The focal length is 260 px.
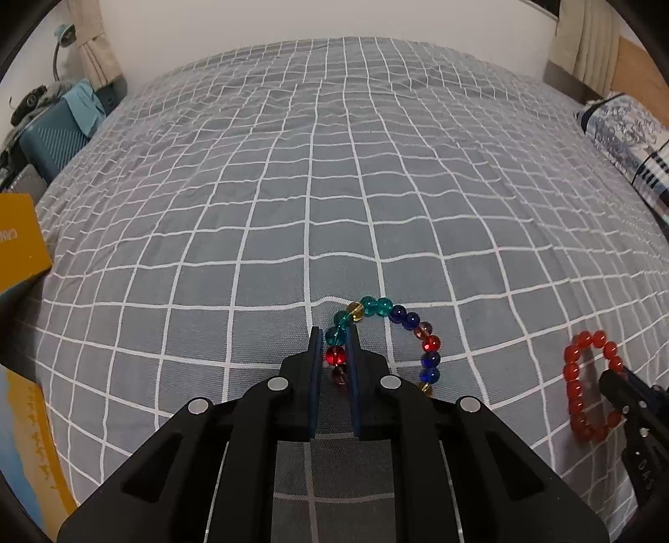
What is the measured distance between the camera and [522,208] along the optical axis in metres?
0.21

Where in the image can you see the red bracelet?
(579, 389)

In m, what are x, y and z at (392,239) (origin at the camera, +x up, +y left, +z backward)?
(0.026, -0.044, -0.185)

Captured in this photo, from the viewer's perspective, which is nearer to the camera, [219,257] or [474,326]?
[474,326]

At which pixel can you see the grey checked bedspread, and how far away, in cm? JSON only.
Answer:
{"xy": [293, 188], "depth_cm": 22.8}

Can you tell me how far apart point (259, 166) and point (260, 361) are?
0.21 m

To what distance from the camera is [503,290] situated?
6.13 inches

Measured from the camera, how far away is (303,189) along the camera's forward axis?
22.7 cm

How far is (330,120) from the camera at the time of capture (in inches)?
13.01

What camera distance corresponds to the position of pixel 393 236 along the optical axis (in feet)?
0.61

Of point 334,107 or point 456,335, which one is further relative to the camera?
point 334,107

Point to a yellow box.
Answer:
(19,242)

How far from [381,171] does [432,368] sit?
194 millimetres

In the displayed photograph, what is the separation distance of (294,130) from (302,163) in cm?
10.6

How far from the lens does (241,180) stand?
0.24 meters

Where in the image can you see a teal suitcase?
[54, 142]

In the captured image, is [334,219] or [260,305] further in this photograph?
[334,219]

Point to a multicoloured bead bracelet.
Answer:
(402, 318)

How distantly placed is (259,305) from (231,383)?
0.05 metres

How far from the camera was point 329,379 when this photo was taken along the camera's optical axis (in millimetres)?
126

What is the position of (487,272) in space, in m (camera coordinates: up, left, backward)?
(0.002, -0.113, -0.165)

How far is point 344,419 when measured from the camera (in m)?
0.12
